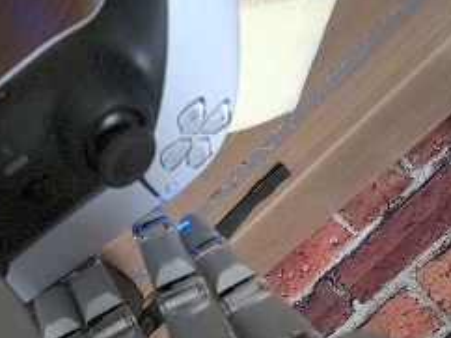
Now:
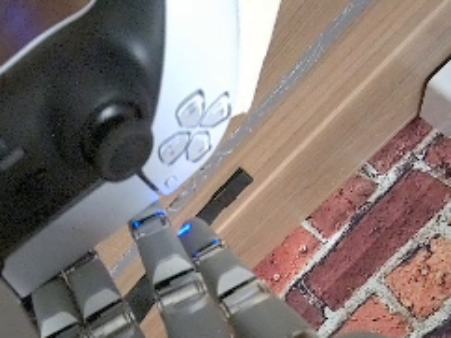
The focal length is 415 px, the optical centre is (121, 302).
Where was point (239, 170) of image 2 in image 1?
[278, 164]
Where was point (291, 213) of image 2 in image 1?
[325, 206]
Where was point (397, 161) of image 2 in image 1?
[434, 156]
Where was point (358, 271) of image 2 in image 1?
[389, 265]
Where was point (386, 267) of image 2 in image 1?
[418, 262]
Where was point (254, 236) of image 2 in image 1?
[286, 228]
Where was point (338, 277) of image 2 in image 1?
[368, 270]
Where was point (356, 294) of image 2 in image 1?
[386, 287]
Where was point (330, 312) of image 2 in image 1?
[359, 305]
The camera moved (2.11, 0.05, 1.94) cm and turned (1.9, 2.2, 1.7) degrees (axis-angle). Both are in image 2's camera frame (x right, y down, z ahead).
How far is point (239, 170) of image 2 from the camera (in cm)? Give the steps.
Match in image 1: (278, 164)
Lens distortion: small, but non-square pixels can throw off triangulation
Estimated depth ~ 36.1 cm
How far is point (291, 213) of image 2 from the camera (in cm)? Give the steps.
Match in image 1: (325, 206)
Lens distortion: small, but non-square pixels can throw off triangulation
Estimated depth ~ 51.4 cm
